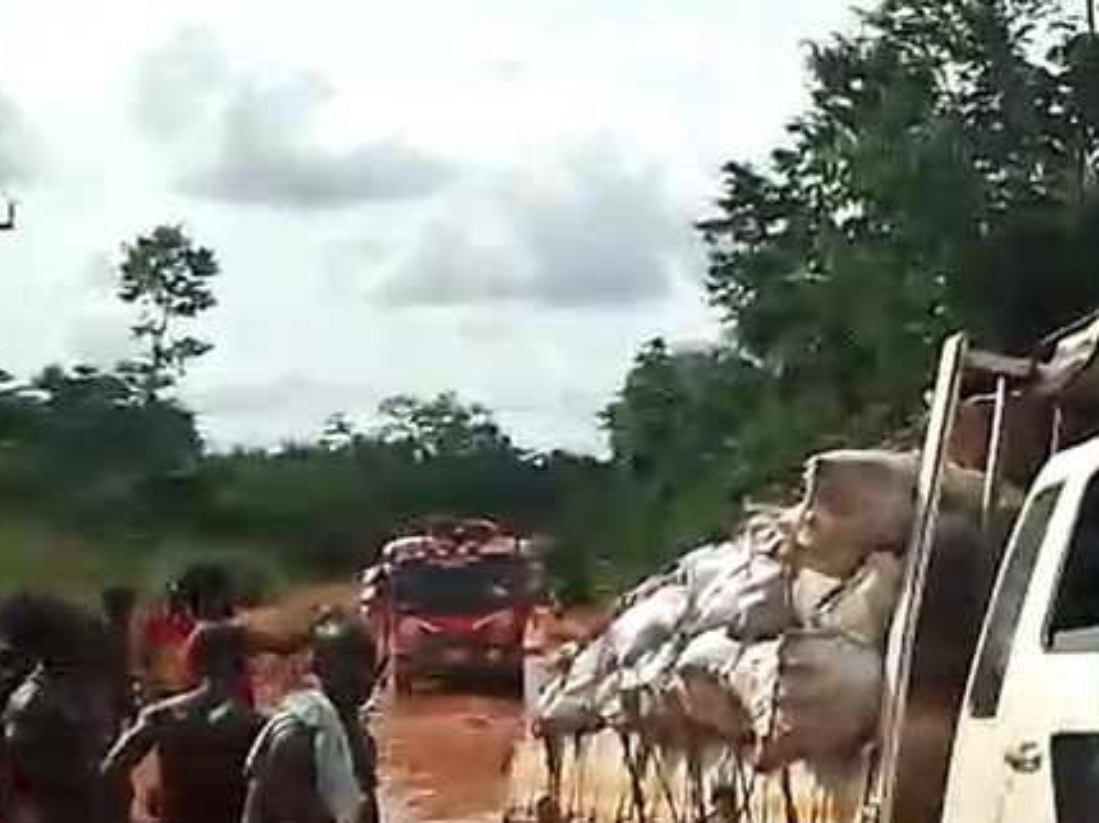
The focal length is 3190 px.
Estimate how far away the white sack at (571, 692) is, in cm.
1164.1
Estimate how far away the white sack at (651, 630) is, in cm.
1078.1
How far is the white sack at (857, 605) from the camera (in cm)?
866.4
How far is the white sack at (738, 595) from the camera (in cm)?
952.3
